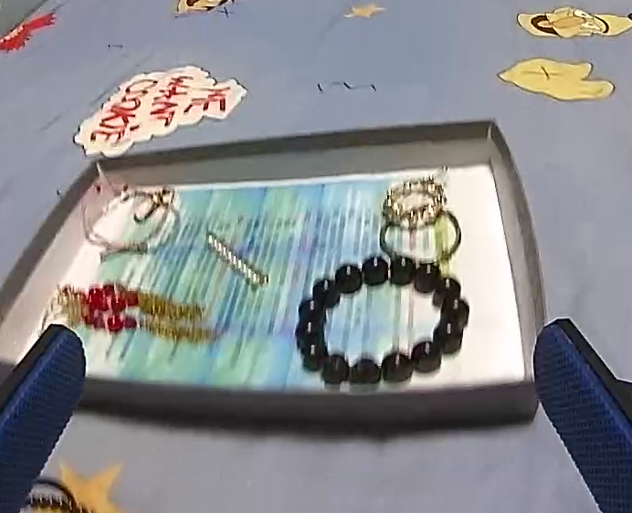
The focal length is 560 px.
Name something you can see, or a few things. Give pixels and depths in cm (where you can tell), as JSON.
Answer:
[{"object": "pearl hair clip", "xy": [236, 260], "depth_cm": 33.6}, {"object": "shallow grey tray", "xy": [526, 258], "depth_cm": 26.4}, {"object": "black bead bracelet", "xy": [384, 322]}]

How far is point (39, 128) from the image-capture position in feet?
1.671

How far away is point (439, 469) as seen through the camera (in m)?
0.217

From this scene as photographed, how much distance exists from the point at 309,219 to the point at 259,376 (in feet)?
0.385

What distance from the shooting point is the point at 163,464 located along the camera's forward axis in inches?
9.57

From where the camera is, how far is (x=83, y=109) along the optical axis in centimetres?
52.3

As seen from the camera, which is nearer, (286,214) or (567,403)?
(567,403)

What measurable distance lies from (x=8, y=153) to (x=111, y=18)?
1.119ft

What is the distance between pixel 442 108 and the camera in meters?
0.422

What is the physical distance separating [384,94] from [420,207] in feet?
0.506

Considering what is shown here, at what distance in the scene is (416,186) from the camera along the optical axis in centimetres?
35.2

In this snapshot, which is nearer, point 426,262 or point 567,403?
point 567,403

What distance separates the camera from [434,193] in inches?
13.56

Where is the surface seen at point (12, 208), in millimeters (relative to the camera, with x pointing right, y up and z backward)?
(-253, 33, -420)

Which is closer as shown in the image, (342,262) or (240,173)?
(342,262)

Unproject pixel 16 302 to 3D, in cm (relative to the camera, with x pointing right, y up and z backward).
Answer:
(-18.4, -3.4, -31.3)

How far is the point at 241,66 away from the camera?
54.0 centimetres

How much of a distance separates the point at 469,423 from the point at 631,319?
0.330ft
